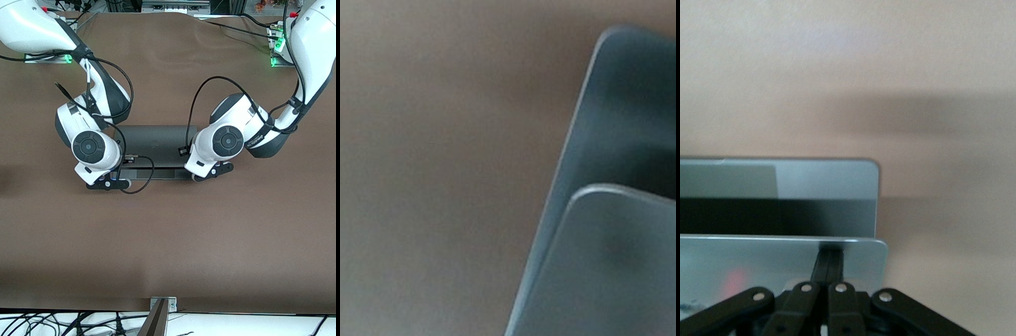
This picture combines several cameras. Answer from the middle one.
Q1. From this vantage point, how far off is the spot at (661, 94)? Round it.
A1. 21 centimeters

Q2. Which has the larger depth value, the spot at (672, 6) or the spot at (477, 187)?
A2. the spot at (477, 187)

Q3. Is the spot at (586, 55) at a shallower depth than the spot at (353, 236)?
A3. yep

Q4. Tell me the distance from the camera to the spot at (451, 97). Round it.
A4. 22 centimeters

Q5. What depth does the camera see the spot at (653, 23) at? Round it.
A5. 20 centimeters

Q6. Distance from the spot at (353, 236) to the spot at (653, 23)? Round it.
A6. 14 centimeters

